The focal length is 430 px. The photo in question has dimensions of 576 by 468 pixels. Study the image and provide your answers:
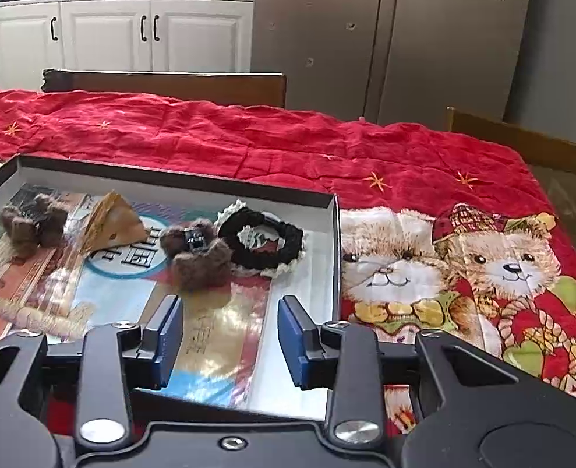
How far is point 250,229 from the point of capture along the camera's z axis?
0.36 m

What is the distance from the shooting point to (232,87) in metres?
0.70

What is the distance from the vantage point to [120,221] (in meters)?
0.32

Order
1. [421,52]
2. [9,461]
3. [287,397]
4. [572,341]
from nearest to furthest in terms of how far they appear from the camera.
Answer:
[9,461] → [287,397] → [572,341] → [421,52]

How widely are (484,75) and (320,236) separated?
49.14 inches

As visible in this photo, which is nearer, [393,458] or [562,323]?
[393,458]

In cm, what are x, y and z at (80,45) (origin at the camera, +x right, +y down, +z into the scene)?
(-90.8, -83.4, 163.3)

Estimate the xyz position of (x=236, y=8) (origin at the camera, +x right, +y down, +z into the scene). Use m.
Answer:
(-0.187, -0.887, 1.542)

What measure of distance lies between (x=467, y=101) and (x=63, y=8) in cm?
169.3

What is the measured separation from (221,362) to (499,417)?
223 mm

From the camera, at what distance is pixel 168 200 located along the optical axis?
380 mm

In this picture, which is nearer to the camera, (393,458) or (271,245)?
(393,458)

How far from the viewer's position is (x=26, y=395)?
6.3cm

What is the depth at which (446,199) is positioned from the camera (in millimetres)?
450

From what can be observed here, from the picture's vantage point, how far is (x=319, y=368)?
98mm

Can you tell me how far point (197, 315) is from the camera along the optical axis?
291mm

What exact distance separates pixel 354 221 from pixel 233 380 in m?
0.20

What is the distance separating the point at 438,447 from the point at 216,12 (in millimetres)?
1779

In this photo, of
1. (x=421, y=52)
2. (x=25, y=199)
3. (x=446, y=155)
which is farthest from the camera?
(x=421, y=52)

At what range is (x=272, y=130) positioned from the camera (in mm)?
536

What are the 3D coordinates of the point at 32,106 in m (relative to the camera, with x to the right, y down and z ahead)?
(-0.368, -0.182, 0.534)

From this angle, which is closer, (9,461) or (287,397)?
(9,461)

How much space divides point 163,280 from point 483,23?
4.422 feet
